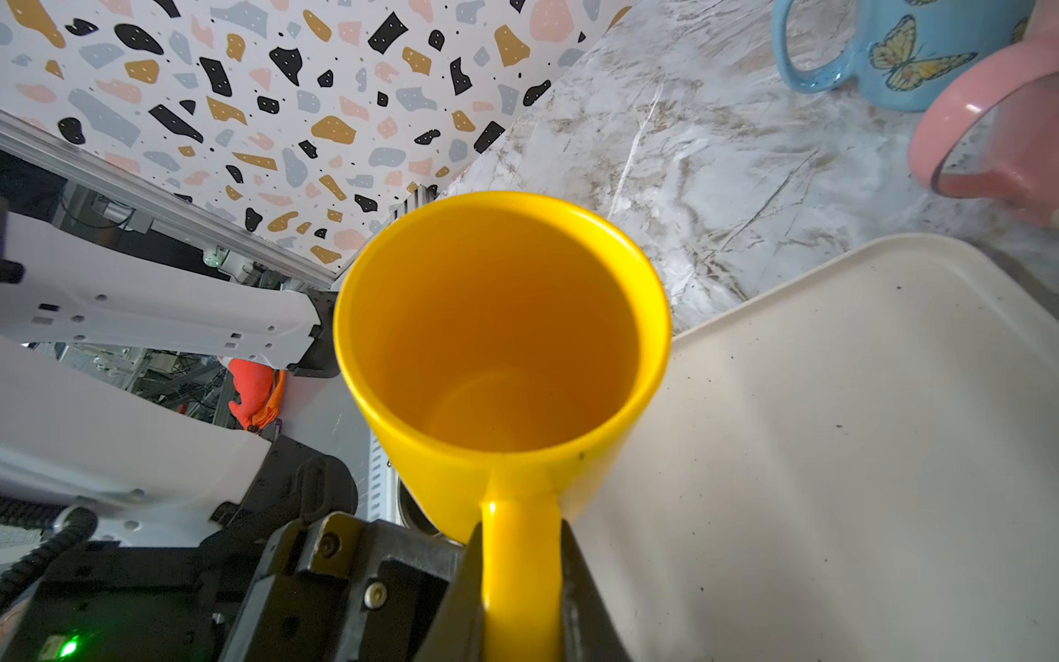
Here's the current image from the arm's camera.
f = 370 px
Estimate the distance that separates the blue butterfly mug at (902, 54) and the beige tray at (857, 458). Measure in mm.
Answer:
Best guess: 219 millimetres.
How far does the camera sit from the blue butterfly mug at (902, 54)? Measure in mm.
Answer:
Around 216 millimetres.
